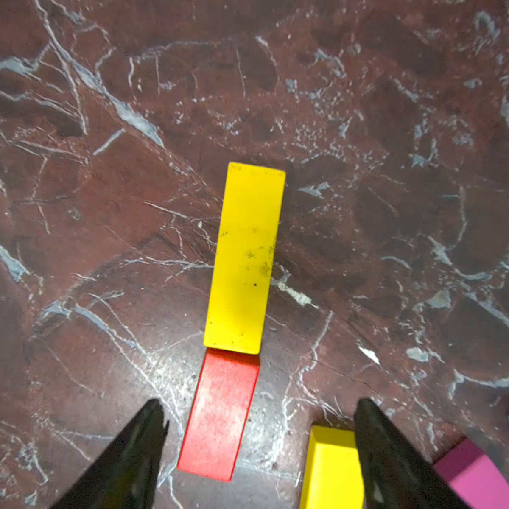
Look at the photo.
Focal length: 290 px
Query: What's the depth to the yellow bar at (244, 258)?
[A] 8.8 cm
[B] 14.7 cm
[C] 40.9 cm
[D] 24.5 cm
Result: [B] 14.7 cm
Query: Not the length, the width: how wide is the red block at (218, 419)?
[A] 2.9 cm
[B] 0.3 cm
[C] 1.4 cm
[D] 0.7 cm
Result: [A] 2.9 cm
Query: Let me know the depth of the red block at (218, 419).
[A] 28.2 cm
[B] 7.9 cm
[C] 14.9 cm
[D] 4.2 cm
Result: [C] 14.9 cm
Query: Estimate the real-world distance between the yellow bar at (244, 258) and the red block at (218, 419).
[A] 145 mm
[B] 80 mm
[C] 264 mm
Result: [B] 80 mm
